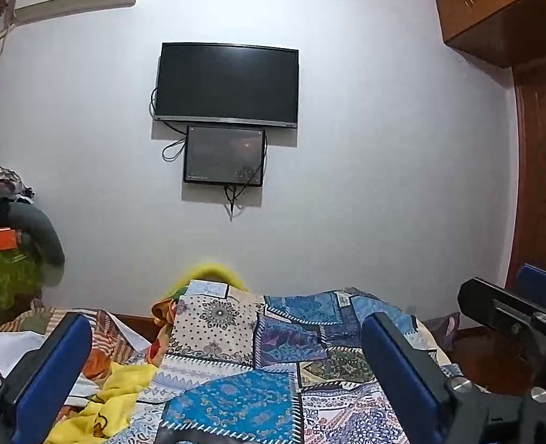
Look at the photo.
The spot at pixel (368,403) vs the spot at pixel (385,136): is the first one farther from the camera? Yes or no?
No

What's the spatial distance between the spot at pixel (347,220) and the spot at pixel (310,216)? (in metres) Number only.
0.22

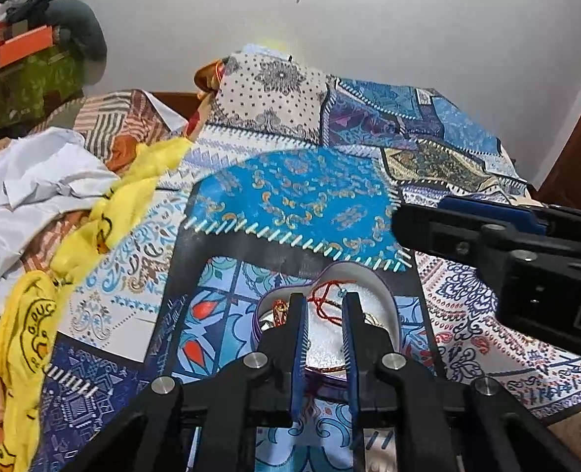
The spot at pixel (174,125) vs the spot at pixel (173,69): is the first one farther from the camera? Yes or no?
No

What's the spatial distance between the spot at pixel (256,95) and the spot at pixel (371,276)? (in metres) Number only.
0.46

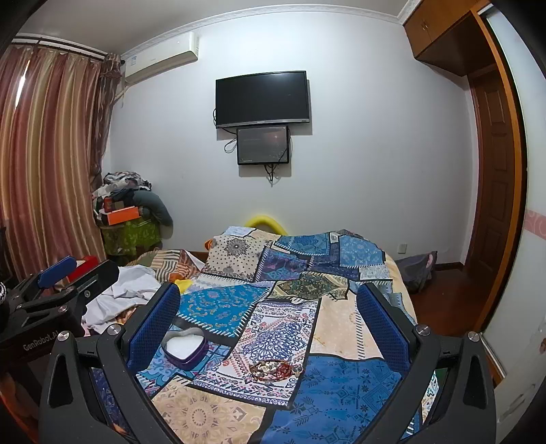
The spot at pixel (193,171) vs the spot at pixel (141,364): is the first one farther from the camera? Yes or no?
Yes

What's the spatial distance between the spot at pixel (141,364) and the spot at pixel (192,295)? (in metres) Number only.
0.52

